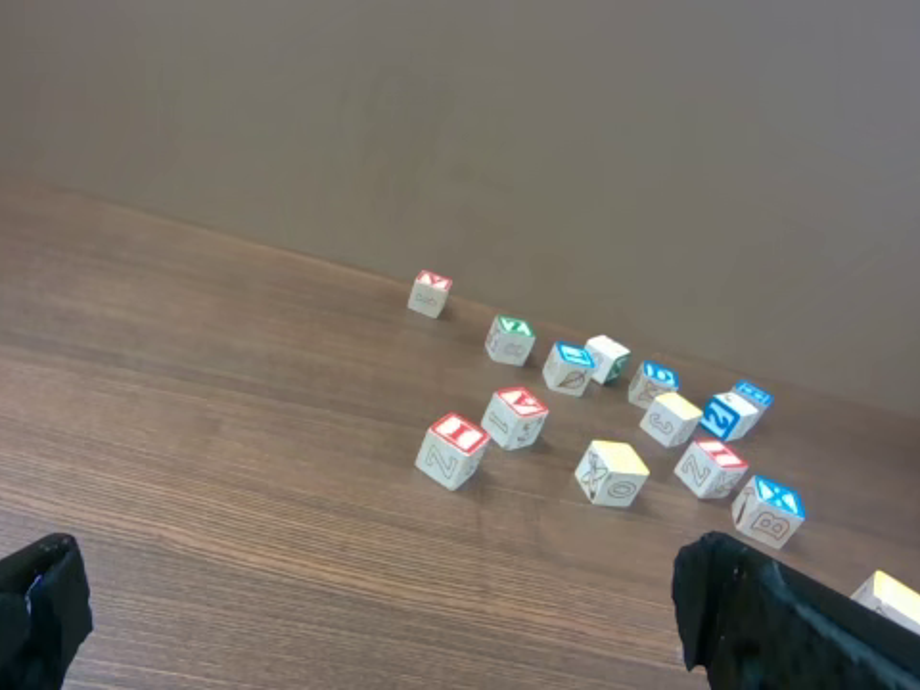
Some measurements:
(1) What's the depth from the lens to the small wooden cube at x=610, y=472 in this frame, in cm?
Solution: 39.0 cm.
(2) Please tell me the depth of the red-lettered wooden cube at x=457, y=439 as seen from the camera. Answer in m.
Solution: 0.373 m.
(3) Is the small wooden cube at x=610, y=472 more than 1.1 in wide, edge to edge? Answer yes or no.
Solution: Yes.
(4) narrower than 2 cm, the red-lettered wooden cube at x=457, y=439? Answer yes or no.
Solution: No.
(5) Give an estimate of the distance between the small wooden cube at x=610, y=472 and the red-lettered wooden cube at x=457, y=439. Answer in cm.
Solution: 10.2 cm.
